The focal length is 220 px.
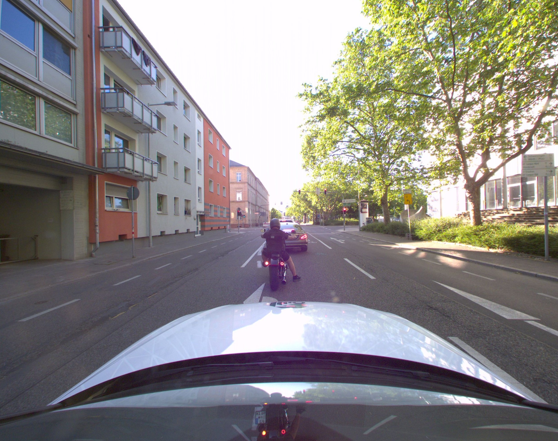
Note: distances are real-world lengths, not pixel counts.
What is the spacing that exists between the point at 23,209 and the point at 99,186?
9.24 ft

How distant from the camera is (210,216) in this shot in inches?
968

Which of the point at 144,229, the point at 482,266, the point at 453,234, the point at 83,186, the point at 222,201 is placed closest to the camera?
the point at 482,266

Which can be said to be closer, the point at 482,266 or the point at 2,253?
the point at 482,266

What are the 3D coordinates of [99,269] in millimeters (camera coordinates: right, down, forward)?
(-6341, 1701, 7872)

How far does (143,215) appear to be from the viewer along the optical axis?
515 inches

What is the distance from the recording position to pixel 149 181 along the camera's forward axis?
1332 cm

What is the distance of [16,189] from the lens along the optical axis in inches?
368

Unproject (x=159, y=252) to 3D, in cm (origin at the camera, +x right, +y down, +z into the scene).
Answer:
(-605, 162, 1123)

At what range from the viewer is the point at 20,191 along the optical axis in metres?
9.35

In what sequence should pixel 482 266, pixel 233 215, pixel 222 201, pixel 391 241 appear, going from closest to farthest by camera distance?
1. pixel 482 266
2. pixel 391 241
3. pixel 222 201
4. pixel 233 215

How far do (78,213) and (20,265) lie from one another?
7.89 ft

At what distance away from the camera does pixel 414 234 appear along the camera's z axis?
14379 millimetres

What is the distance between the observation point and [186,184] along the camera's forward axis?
18.6 metres

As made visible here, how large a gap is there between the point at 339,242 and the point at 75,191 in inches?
555

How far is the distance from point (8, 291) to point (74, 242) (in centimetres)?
419

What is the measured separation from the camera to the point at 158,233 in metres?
14.5

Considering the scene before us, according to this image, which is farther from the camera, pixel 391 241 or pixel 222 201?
pixel 222 201

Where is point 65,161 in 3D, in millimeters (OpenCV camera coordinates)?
(-7405, -2022, 7720)

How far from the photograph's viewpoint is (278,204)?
52048mm

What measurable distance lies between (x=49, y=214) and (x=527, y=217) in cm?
2649

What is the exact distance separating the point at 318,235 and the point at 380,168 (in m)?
8.30

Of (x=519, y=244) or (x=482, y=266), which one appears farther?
(x=519, y=244)
